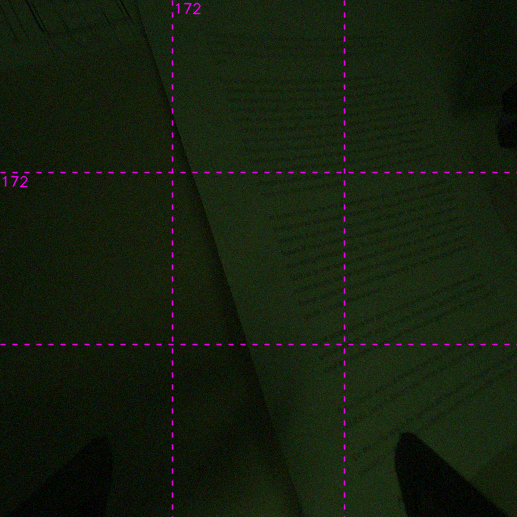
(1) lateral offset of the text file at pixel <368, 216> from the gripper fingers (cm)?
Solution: For the text file at pixel <368, 216>: 7.5 cm to the right.
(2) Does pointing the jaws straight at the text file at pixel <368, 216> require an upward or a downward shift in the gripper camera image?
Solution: It's up.
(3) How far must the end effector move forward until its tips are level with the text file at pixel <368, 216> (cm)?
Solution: It's 11.8 cm.
